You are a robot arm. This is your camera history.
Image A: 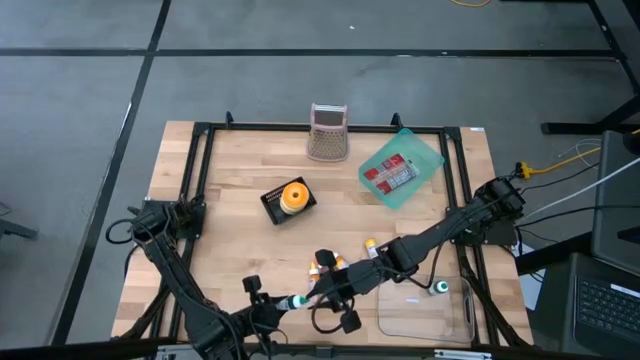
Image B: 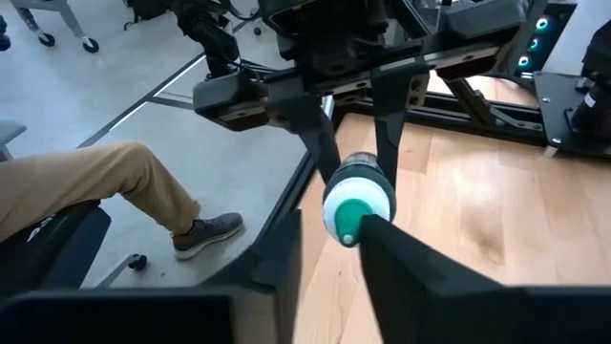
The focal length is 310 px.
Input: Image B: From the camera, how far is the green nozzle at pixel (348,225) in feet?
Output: The green nozzle at pixel (348,225) appears at a camera distance of 0.3 ft.
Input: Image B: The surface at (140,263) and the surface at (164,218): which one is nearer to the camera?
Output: In the comparison between the surface at (140,263) and the surface at (164,218), the closer to the camera is the surface at (164,218).
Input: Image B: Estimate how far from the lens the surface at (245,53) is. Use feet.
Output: The z-distance from the camera to the surface at (245,53) is 8.6 ft.
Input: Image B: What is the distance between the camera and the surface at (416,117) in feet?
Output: The range from the camera to the surface at (416,117) is 1.6 ft.
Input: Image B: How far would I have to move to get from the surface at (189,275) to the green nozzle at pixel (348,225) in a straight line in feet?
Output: The distance separating the surface at (189,275) and the green nozzle at pixel (348,225) is roughly 4.2 ft.
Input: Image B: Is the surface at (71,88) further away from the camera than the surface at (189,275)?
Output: Yes.
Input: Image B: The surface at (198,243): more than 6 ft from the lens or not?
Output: No.
